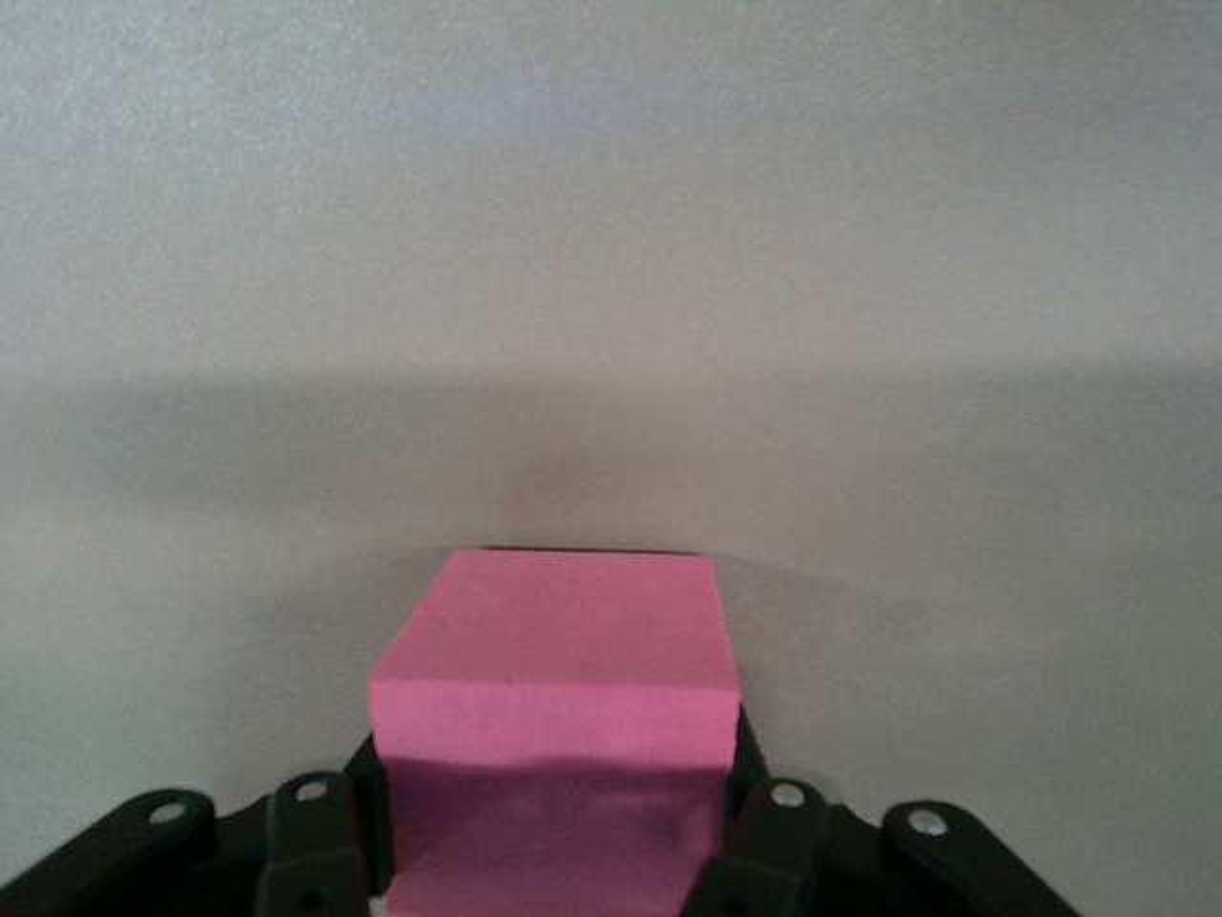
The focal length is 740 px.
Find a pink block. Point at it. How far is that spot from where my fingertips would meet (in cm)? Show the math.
Where the fingertips would meet: pixel (570, 746), depth ≈ 16.4 cm
Pink block: pixel (554, 696), depth ≈ 11.2 cm
Ahead = object depth − fingertip depth = 11.2 − 16.4 = -5.2 cm
Right of the fingertips ≈ 0.1 cm
Down from the fingertips ≈ -2.8 cm
Distance = √(ahead² + right² + down²) = √((-5.2)² + 0.1² + (-2.8)²) = 5.9 cm
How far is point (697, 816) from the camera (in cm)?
11.8
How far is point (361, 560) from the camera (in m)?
0.179
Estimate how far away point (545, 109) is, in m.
0.147
